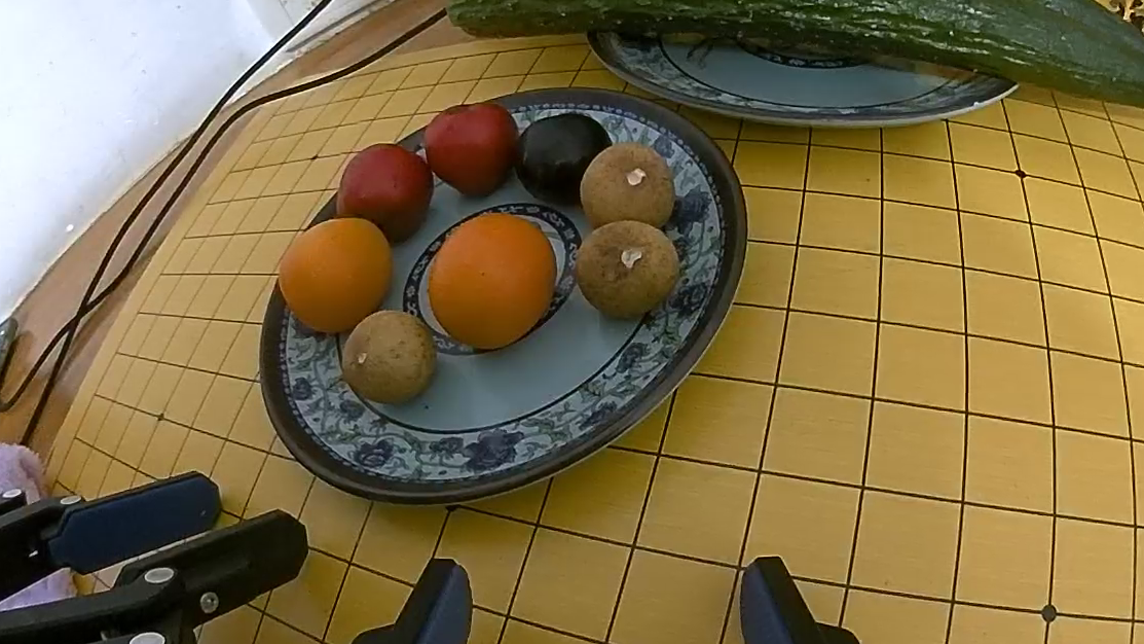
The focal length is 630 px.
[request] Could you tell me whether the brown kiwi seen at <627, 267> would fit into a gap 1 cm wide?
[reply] no
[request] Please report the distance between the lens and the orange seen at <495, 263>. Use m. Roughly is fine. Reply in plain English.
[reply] Looking through the camera, the orange seen at <495, 263> is about 0.15 m away.
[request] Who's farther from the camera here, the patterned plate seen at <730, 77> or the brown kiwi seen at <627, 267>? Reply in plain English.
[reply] In terms of distance to the camera, between the patterned plate seen at <730, 77> and the brown kiwi seen at <627, 267> the larger belongs to the patterned plate.
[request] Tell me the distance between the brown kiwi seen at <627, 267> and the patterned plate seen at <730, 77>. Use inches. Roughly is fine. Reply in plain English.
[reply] The segment joining the brown kiwi seen at <627, 267> and the patterned plate seen at <730, 77> has a length of 4 in.
